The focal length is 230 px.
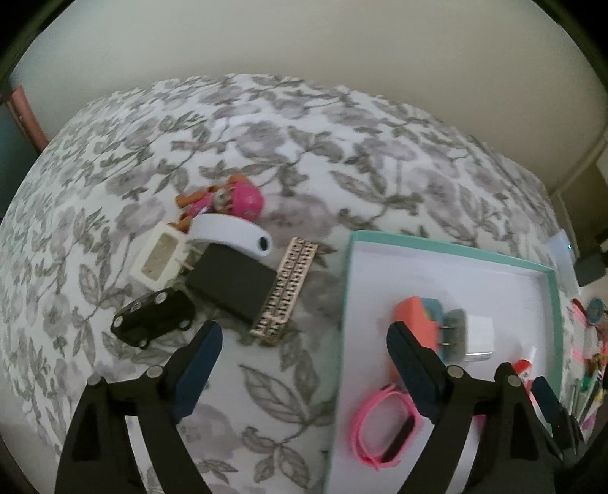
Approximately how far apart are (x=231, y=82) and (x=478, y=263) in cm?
44.8

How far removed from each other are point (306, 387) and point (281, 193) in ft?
0.542

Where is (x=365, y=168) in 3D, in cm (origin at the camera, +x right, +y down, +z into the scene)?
(6.5, -9.7, 22.5)

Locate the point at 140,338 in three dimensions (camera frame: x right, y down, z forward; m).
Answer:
(-0.124, 0.059, 0.139)

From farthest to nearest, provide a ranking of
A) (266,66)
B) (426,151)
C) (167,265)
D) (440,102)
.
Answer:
(266,66) > (440,102) > (426,151) > (167,265)

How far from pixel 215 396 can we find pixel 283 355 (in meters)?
0.061

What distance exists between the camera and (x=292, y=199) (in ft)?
0.679

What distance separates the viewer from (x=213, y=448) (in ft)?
0.407

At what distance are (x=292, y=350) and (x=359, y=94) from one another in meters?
0.374

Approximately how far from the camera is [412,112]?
11.46 inches

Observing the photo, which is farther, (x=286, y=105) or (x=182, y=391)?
(x=286, y=105)

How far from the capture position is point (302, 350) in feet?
0.524

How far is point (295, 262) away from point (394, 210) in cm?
11.2

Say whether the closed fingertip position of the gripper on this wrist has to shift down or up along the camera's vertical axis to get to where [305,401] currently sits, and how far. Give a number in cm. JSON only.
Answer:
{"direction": "down", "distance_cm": 6.5}

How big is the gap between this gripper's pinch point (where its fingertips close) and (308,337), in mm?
39

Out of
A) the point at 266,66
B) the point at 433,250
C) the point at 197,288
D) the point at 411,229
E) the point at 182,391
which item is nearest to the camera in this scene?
the point at 182,391

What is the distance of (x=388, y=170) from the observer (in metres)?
0.226

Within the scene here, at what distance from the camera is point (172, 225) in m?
0.173

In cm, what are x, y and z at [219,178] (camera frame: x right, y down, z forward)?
(-8.4, -8.4, 21.5)

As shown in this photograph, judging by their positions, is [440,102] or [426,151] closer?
[426,151]

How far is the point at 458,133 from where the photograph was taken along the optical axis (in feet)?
0.938

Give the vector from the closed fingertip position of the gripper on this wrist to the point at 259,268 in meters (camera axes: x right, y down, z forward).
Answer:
(-0.028, -0.030, 0.021)

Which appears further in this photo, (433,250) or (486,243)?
(486,243)

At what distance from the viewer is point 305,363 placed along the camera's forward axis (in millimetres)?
156

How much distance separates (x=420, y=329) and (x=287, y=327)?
3.79 inches

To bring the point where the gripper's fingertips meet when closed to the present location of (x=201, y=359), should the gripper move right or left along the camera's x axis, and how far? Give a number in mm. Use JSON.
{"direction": "left", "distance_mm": 41}

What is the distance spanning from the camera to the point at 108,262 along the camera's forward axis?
0.174 meters
